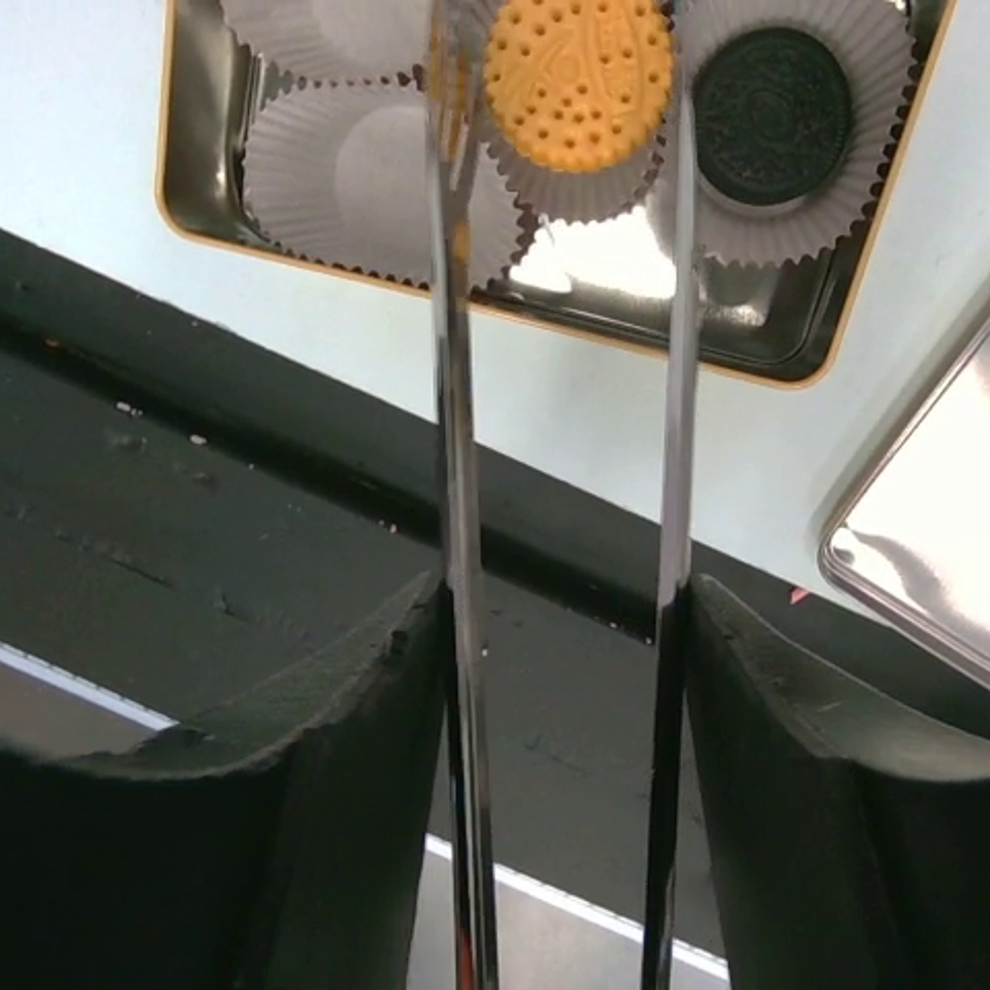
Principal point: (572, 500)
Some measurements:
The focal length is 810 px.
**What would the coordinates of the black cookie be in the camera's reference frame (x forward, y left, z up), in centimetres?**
(22.1, -5.5, 11.4)

